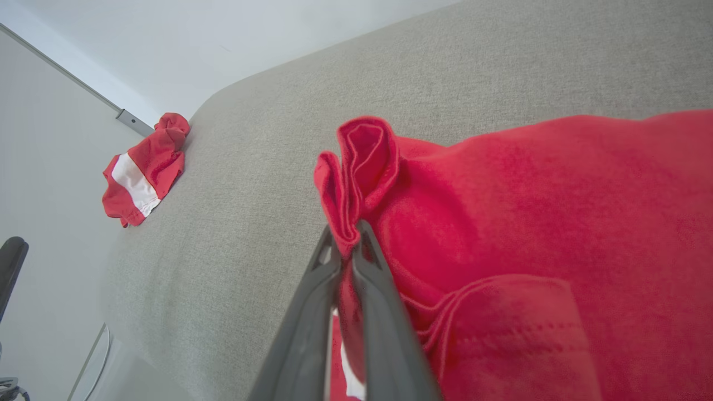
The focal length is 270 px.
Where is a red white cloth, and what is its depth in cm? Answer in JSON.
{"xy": [145, 167], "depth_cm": 42.8}
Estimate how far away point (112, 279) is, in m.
0.403
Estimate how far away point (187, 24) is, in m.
0.619
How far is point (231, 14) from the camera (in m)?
0.569
